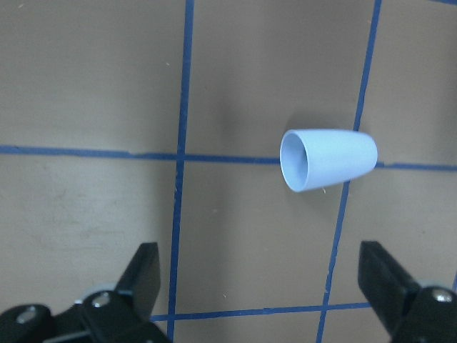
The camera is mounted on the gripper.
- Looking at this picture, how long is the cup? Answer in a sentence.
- It's 4.8in long.
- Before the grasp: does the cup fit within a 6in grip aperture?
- Yes
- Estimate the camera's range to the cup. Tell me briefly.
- 15.6in, roughly.
